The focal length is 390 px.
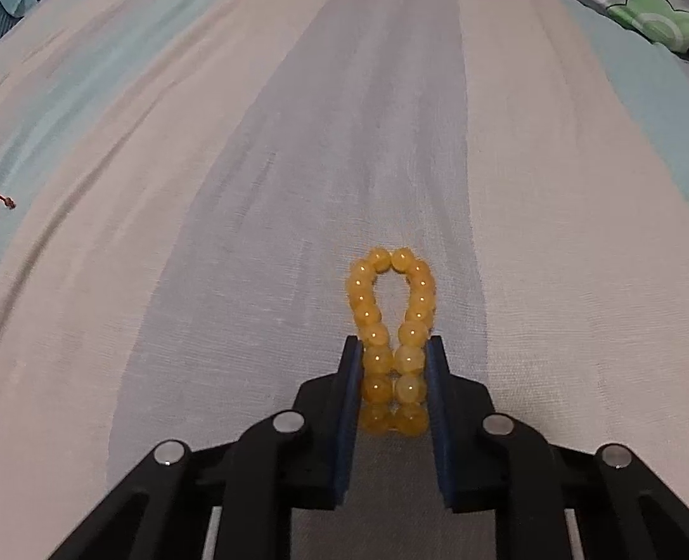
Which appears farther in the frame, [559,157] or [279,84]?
[279,84]

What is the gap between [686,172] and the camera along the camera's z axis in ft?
0.621

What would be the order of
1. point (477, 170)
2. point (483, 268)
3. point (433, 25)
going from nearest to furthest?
point (483, 268), point (477, 170), point (433, 25)

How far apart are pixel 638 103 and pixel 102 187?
41.3 centimetres

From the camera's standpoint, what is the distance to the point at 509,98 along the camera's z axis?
23.2 cm

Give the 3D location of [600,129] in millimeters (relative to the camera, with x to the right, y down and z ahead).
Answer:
(175, -104, 213)

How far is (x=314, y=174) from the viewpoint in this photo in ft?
0.649

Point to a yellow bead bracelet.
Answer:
(392, 304)

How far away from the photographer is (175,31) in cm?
33.3

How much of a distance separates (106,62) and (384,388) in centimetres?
42.8

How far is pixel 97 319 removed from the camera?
15.8cm

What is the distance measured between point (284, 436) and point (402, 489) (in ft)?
0.216

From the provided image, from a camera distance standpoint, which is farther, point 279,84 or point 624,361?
point 279,84

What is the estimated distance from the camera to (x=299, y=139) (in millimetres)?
214

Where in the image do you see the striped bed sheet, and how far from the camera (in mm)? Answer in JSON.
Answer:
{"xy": [324, 108], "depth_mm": 231}

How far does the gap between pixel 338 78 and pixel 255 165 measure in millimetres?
101

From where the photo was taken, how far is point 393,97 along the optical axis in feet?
0.768

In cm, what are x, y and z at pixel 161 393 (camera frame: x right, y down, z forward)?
(-7.4, 4.6, 14.1)

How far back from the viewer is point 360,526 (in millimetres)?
113
